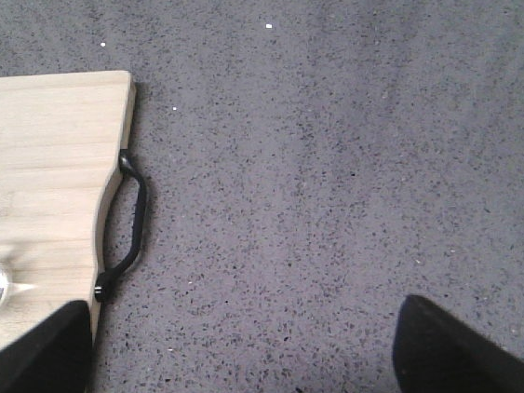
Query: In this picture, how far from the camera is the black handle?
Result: approximately 28 cm
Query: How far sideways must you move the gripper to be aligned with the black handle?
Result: left by 8 cm
